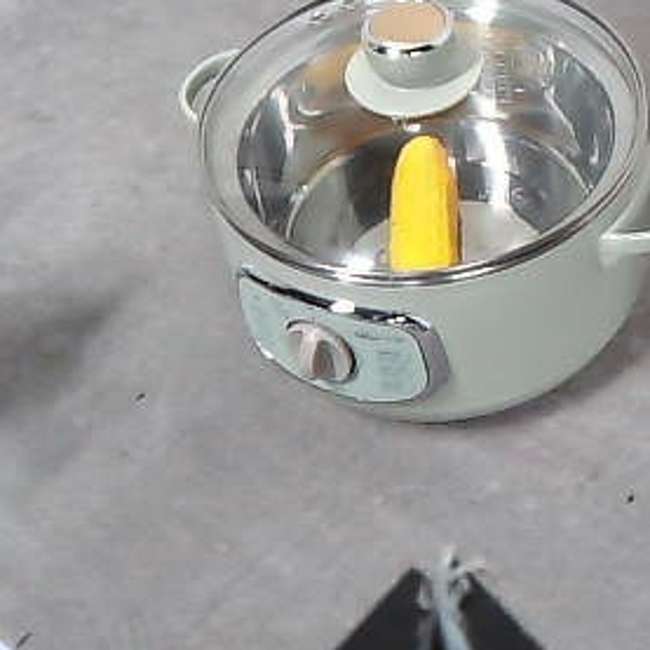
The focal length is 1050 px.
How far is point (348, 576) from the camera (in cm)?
55.8
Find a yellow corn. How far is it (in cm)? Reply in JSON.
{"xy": [423, 205], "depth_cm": 59.9}
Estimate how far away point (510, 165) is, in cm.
63.8
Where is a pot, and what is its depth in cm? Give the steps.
Location: (454, 310)
Edge pixels: (230, 264), (649, 124)
Span in the image = sqrt((649 - 230)^2 + (264 - 124)^2) = 442 px
Actual span ≈ 22.7 cm
Depth = focal length * actual span / span in the image = 1050 * 22.7 / 442 = 53.9 cm
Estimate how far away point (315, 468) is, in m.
0.598
